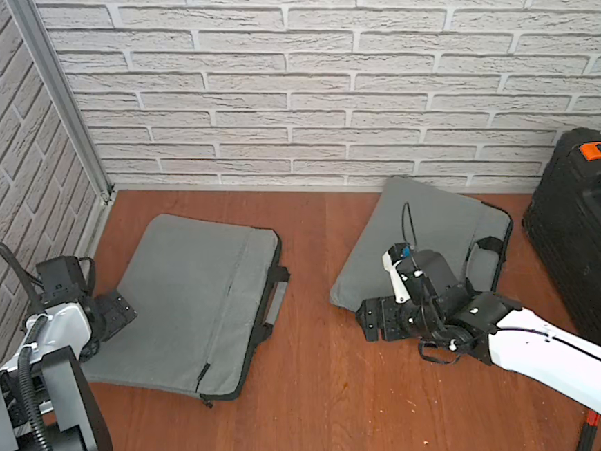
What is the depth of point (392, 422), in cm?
87.7
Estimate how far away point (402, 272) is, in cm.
67.1
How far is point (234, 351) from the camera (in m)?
0.921
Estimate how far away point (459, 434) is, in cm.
86.5
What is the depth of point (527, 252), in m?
1.120
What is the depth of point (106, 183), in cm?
124.0
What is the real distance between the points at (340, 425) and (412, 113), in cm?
67.2
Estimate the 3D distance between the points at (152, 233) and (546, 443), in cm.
88.0
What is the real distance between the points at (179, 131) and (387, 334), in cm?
69.4
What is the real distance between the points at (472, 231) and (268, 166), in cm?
50.4
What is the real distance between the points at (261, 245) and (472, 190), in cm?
55.7
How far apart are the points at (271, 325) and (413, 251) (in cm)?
35.7
